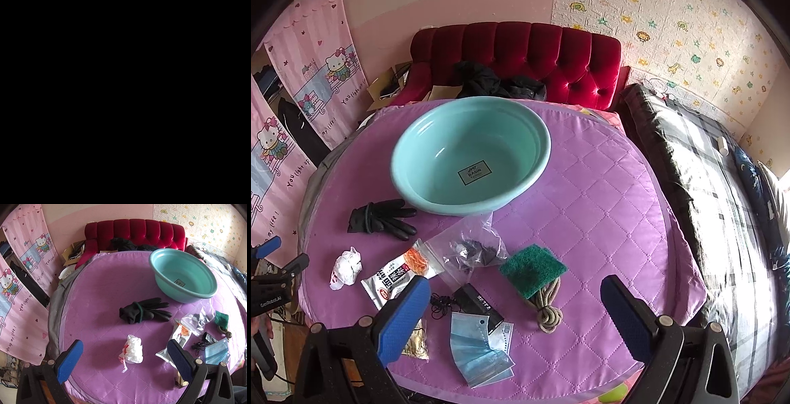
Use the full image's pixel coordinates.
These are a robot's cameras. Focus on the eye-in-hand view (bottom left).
How much farther into the scene does point column 134, row 247 lie than the crumpled white plastic bag at column 132, row 351 in cm? Round it. Just the number.
73
What's the depth of the teal basin at column 183, row 275 in this frame in cm? Round it. Just the number.
38
So how far away from us is point column 134, row 348 in this picture in cm? Round it. Just the number.
19
What is the depth value of point column 180, row 332 in cm? Round it. Just the number.
23
How far does point column 114, row 289 lie from the point of view of this shot in cm? Round it. Just the number.
35
Find the distance between the teal basin at column 183, row 275 and the crumpled white plastic bag at column 132, row 351. Answer in cm. Round it. Just the number.
39
